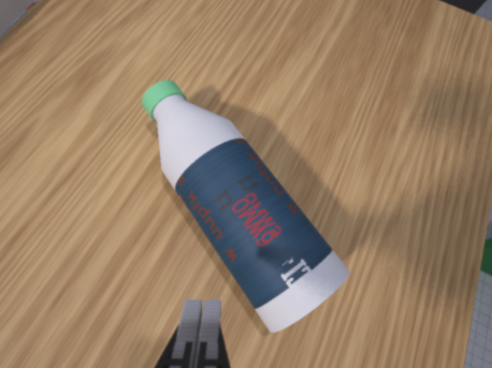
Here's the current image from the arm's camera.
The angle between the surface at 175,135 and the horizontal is 38 degrees.
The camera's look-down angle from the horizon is 68 degrees.
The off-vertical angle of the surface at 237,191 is 83 degrees.
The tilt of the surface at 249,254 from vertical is 52 degrees.
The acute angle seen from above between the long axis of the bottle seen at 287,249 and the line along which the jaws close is 54 degrees.
